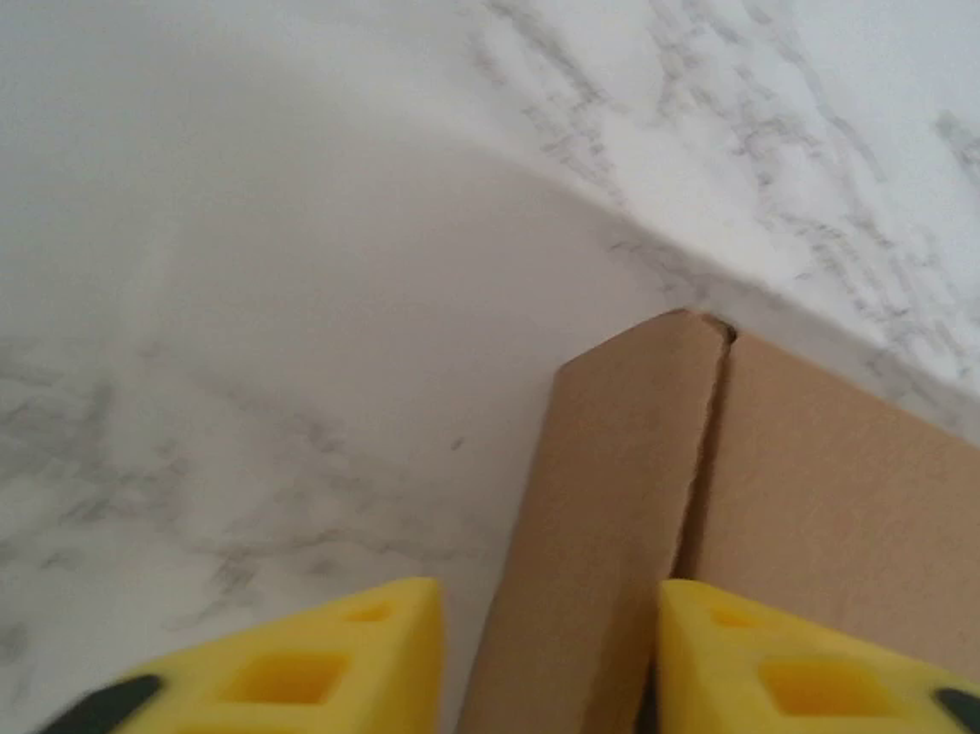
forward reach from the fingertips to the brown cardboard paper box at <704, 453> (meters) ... 0.015
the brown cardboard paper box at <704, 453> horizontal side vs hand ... right
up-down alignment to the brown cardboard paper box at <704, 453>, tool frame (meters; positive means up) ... 0.018
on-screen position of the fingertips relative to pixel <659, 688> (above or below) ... above
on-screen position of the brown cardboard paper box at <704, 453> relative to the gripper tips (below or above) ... above
